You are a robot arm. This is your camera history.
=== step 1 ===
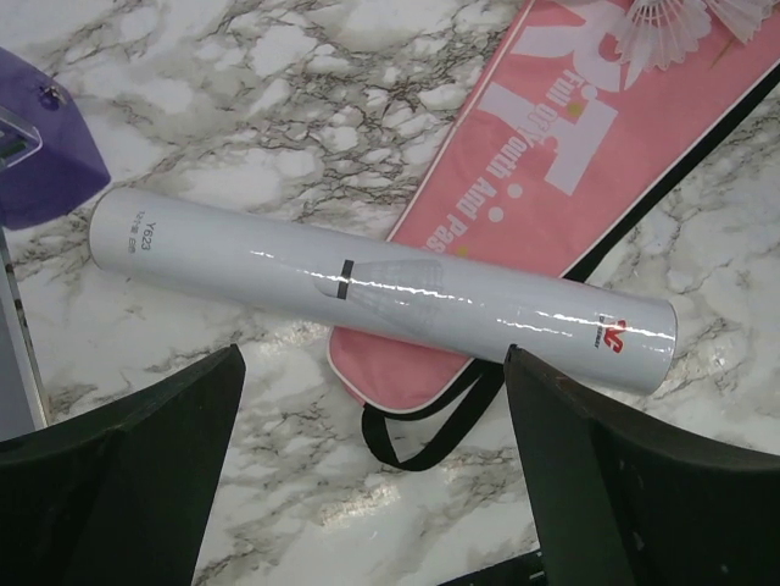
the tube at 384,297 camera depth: 30.5 cm
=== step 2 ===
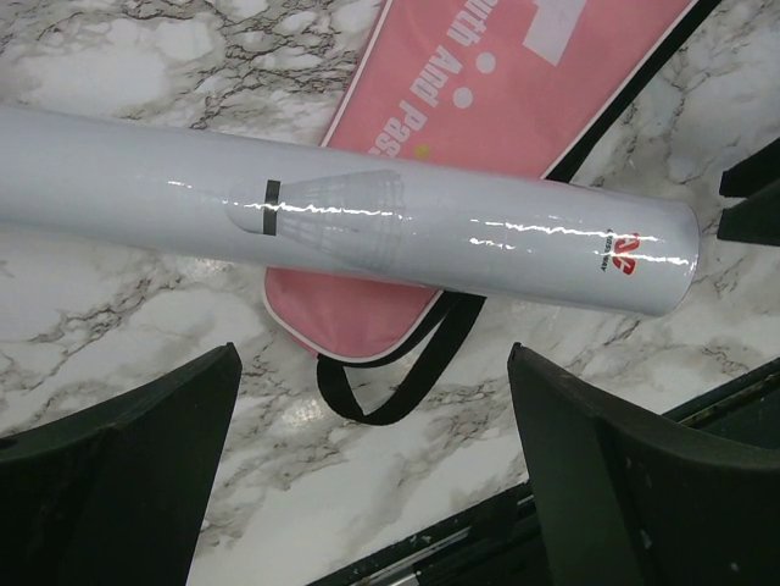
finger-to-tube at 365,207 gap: 9.7 cm
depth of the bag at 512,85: 28.5 cm
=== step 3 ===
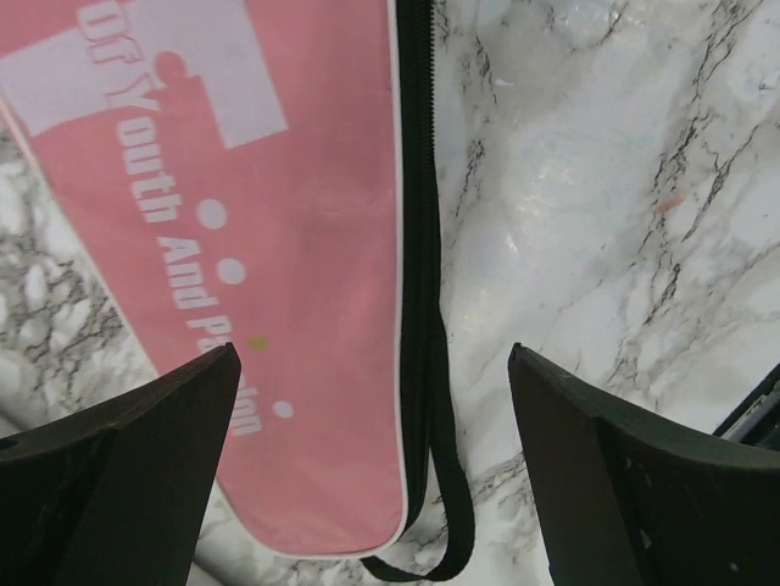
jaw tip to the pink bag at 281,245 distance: 7.0 cm
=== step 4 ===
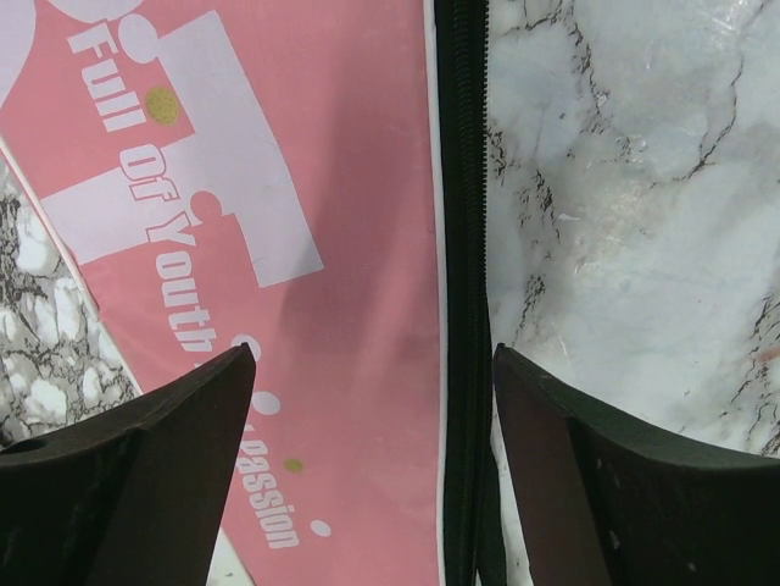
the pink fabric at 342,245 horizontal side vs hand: Left
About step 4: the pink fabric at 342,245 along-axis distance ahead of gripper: 3.4 cm
